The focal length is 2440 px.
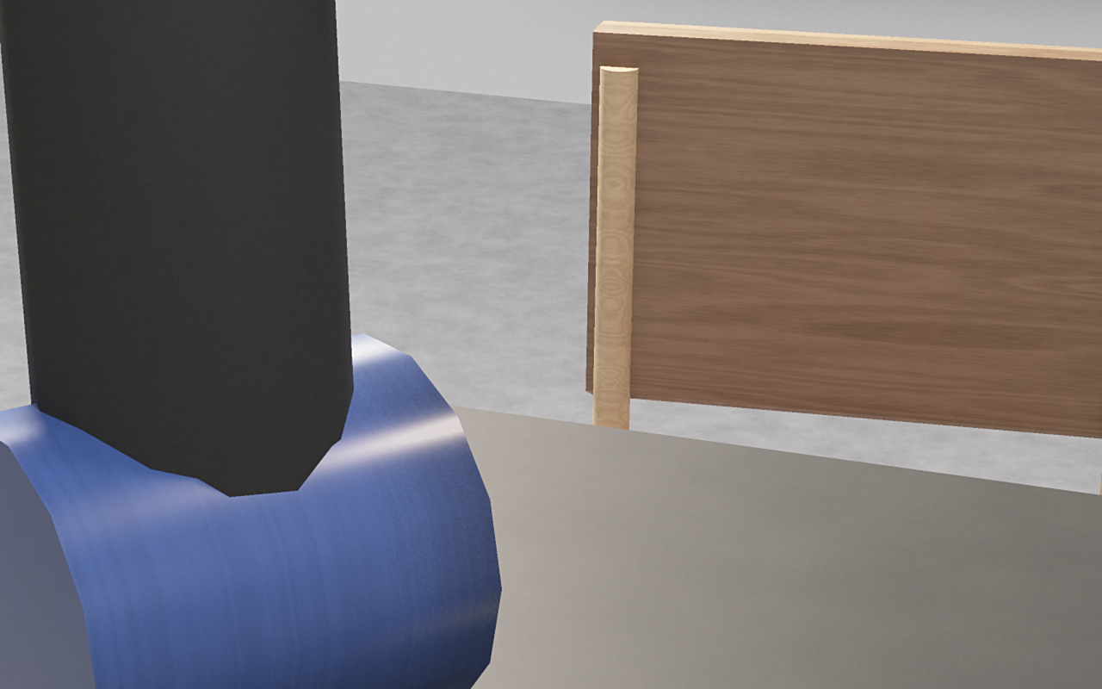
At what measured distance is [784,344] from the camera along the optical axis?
5.935 ft

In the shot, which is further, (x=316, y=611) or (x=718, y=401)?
(x=718, y=401)

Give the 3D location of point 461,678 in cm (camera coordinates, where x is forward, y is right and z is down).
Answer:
(64.5, -2.4, 8.8)

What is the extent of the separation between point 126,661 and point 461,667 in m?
0.10

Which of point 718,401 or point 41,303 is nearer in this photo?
point 41,303

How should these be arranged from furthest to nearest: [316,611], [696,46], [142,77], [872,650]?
[696,46] → [872,650] → [316,611] → [142,77]

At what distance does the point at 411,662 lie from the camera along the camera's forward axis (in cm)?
62.7

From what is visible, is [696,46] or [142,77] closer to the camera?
[142,77]

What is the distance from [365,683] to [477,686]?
32.6 cm

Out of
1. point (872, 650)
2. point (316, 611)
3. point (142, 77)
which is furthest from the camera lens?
point (872, 650)

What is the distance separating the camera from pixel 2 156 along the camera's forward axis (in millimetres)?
4698

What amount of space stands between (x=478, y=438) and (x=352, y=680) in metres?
0.58

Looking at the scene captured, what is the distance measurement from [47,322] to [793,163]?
3.977ft

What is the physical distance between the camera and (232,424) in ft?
1.94

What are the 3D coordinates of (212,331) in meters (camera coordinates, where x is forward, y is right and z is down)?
(0.584, -0.081, -0.003)

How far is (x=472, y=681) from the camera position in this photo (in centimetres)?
65.2

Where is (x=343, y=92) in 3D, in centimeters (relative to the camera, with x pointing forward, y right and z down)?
(524.1, -44.6, -54.0)

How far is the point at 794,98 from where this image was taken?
68.85 inches

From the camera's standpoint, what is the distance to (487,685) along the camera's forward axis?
3.097ft

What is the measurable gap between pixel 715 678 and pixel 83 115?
457 mm

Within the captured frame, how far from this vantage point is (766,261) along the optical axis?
70.54 inches

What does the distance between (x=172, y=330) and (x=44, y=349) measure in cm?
3.8

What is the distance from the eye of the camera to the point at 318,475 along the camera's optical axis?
610mm
